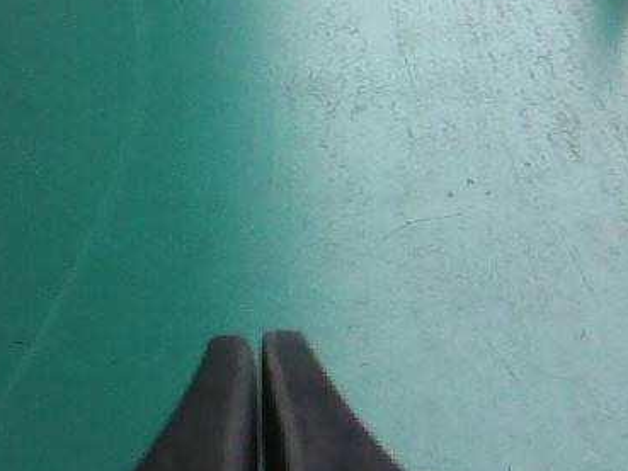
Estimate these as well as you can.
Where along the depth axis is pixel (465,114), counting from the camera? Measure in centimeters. Pixel (465,114) sits about 43.8 cm away.
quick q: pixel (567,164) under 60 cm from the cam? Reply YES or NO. YES.
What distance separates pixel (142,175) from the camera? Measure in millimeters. 412 mm or so.
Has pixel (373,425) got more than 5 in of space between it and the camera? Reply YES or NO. YES.
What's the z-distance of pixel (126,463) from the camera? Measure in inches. I'd estimate 12.0 in.
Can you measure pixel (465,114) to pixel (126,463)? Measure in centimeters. The distance is about 24.4 cm.
